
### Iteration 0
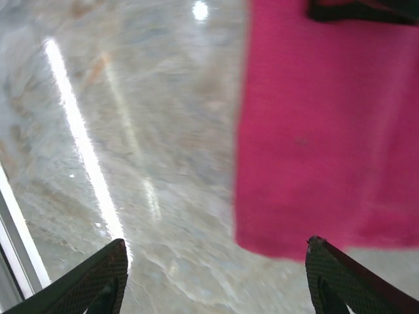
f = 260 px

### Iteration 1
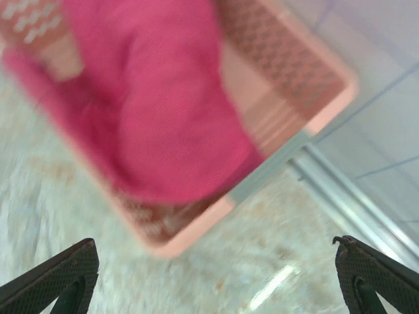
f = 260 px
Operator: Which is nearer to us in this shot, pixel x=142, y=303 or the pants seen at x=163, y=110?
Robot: Should be the pants seen at x=163, y=110.
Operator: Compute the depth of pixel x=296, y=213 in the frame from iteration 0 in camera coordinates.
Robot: I'd say 21.9 cm.
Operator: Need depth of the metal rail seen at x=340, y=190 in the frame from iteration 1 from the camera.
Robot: Estimated at 27.2 cm.
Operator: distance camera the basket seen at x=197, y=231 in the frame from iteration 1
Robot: It's about 16.8 cm away.
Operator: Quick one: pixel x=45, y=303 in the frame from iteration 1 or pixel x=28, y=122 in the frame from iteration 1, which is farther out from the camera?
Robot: Pixel x=28, y=122 in the frame from iteration 1, I'd say.
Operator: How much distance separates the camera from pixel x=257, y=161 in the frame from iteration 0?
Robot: It's about 21.2 cm away.
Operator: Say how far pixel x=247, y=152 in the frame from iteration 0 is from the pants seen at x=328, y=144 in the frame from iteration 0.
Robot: Around 6.7 cm, point to point.
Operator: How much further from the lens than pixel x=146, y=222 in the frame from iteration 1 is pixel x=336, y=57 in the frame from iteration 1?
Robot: Roughly 4.0 cm farther from the camera.
